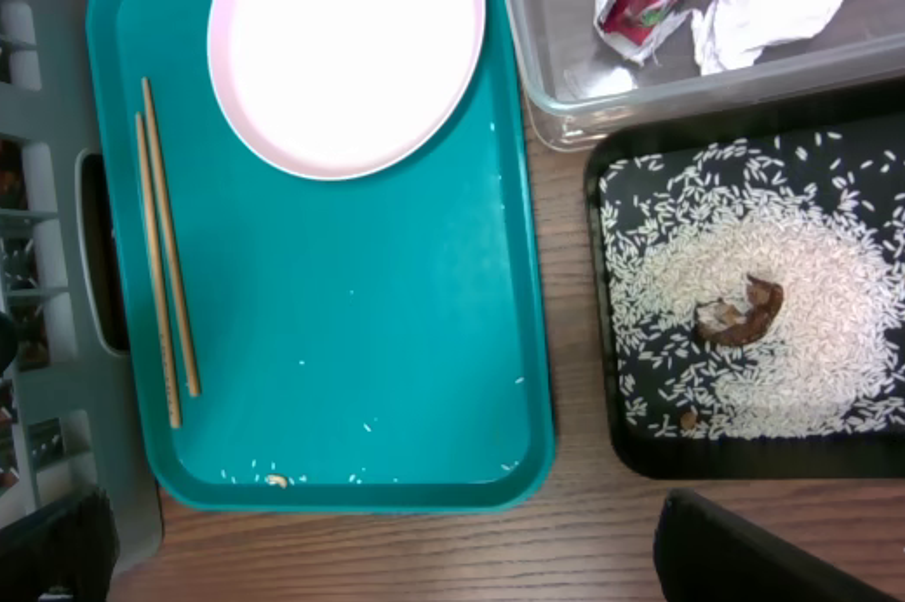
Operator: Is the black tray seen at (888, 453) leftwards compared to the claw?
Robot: no
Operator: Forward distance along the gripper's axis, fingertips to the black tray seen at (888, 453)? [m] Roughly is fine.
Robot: It's 0.17 meters.
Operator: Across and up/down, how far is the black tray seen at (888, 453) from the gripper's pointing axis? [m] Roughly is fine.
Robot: You'd move 0.26 meters to the right and 0.12 meters down.
